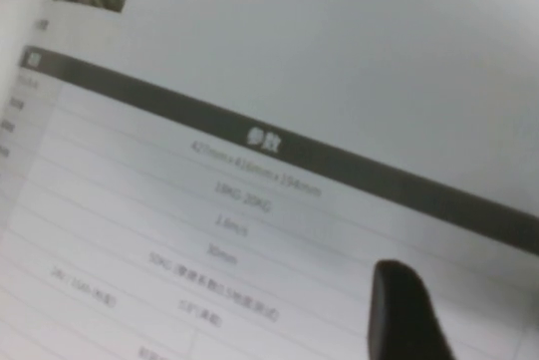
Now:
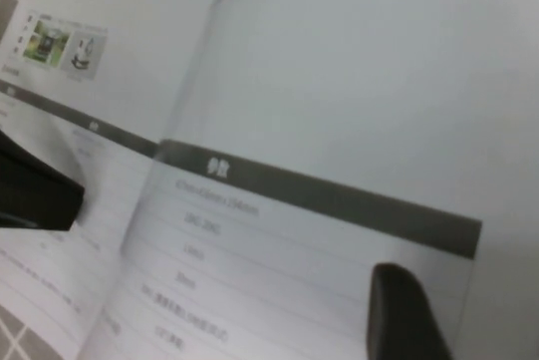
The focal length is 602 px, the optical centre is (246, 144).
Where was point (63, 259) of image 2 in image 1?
out of view
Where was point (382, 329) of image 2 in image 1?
on the gripper
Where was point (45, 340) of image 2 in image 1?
out of view
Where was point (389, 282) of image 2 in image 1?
on the gripper
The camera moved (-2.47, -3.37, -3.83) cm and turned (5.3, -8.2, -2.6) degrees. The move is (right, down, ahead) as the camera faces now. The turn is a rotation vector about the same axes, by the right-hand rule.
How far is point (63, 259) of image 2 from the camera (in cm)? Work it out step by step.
Match in image 1: out of view, so can't triangulate
Depth ≈ 30.4 cm
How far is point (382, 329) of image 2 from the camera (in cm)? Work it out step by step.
Match in image 1: it moves with the camera, so can't triangulate
Depth ≈ 8.9 cm
